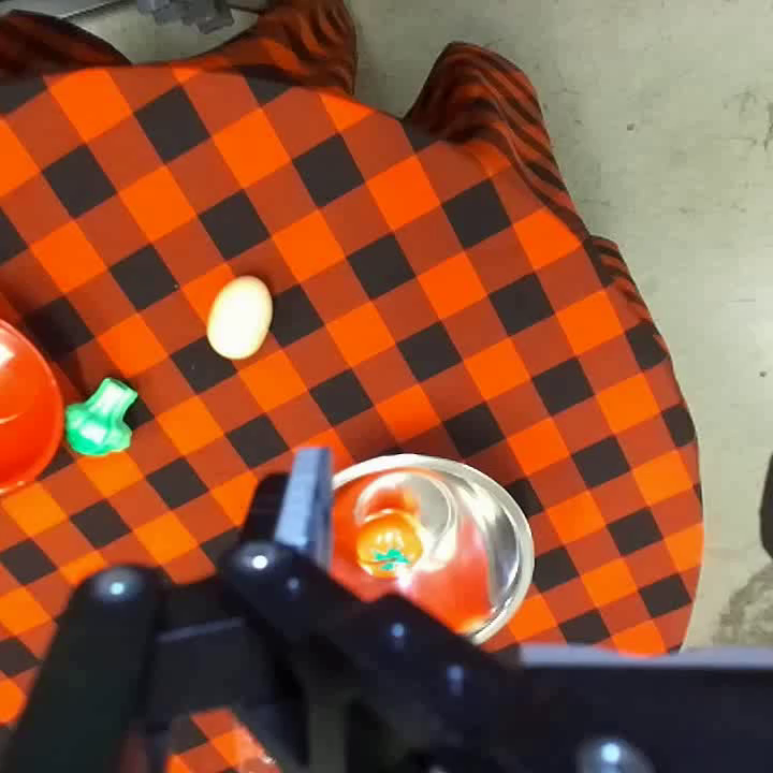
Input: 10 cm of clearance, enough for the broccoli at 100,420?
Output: Yes
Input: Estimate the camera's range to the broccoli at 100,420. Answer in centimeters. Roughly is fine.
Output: Approximately 59 cm
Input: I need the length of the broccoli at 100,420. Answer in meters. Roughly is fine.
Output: Approximately 0.06 m
